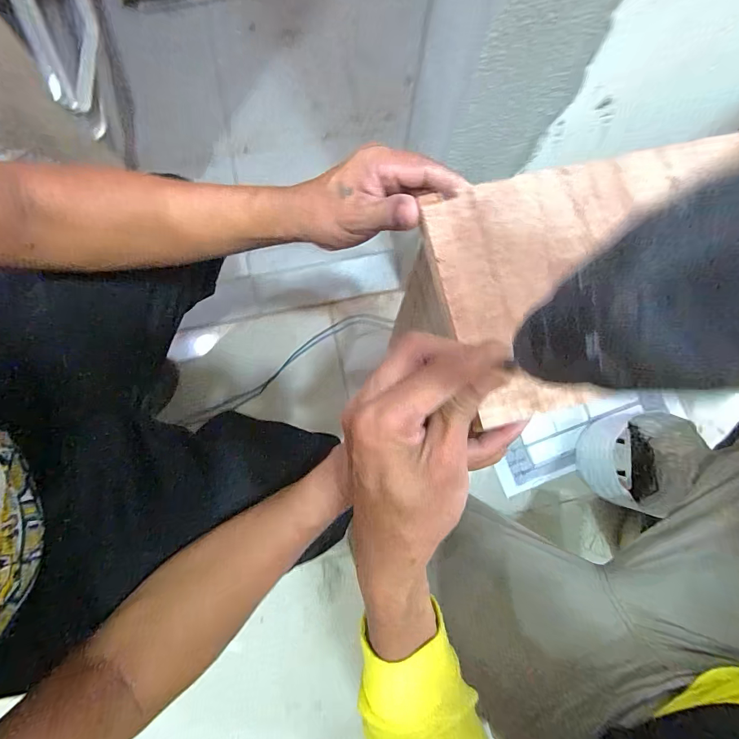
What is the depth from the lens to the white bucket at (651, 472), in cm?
71.7
